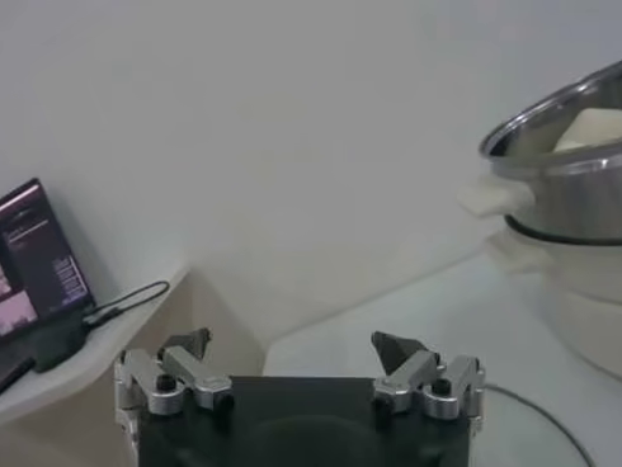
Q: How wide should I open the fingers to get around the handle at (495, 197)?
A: 5.9 centimetres
